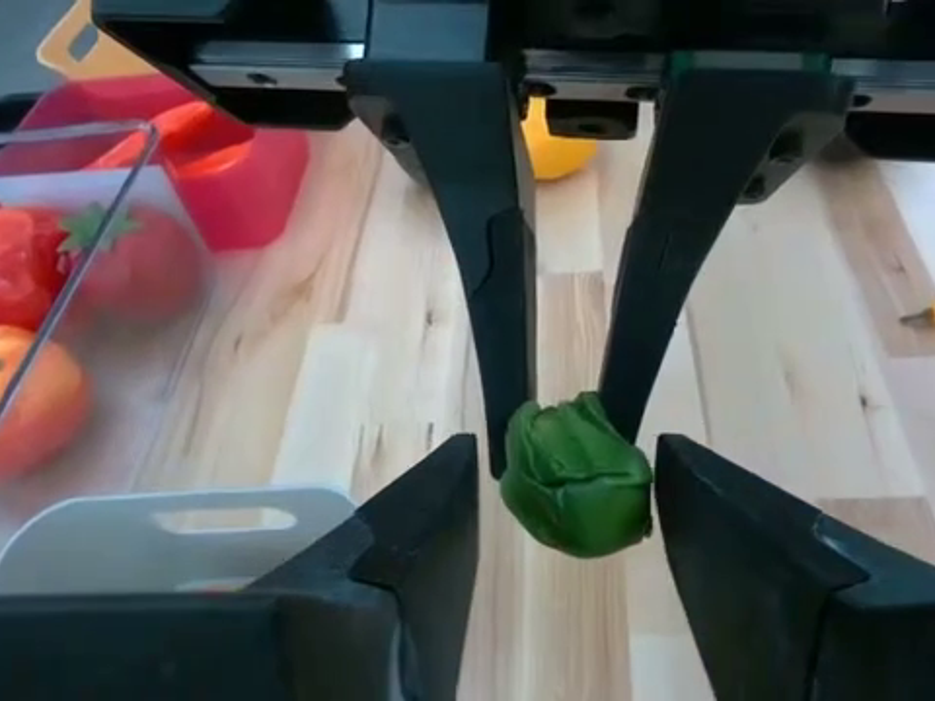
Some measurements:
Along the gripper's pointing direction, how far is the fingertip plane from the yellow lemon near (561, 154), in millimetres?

327 millimetres

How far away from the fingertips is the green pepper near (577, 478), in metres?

0.006 metres

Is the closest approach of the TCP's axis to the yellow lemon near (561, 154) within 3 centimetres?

no

